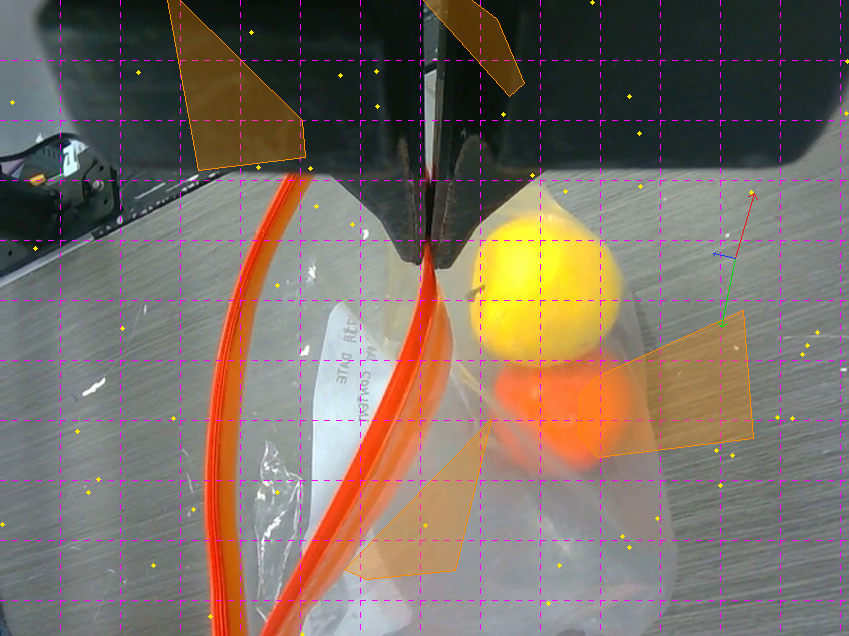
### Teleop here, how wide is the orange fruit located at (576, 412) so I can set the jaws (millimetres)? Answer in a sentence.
The orange fruit located at (576, 412) is roughly 76 millimetres across.

